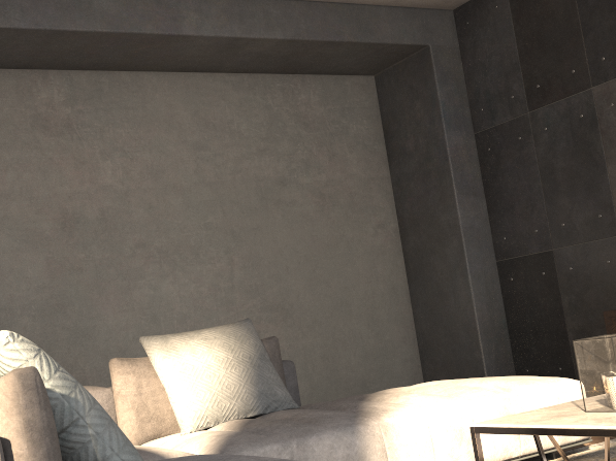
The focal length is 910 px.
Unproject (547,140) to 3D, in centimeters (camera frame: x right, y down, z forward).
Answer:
(171, -64, 666)

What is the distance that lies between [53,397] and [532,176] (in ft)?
17.5

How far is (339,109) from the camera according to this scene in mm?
7572

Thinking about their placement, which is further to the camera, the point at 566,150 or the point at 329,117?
the point at 329,117

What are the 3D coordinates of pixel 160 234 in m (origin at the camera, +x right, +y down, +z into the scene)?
(-1.07, 0.03, 6.52)

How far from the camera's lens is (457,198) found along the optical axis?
708cm

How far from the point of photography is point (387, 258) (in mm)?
7559

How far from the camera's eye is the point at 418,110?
24.2 feet

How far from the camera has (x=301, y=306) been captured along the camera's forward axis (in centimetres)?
705

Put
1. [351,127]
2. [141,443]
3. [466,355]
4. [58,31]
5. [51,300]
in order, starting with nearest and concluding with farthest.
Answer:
1. [141,443]
2. [58,31]
3. [51,300]
4. [466,355]
5. [351,127]

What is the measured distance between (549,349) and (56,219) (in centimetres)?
366

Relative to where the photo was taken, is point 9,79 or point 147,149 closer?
point 9,79

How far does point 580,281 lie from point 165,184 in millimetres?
3025

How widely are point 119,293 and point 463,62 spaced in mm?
3270

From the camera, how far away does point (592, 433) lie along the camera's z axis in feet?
8.25

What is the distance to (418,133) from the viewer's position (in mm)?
7388

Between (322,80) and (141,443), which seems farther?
(322,80)

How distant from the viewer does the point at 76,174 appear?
6269 mm

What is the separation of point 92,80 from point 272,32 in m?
1.33

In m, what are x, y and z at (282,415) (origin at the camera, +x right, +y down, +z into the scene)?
(-0.10, 0.72, 3.51)

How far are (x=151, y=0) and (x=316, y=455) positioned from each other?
3818mm

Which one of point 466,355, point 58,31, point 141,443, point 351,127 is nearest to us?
point 141,443

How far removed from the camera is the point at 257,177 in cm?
704
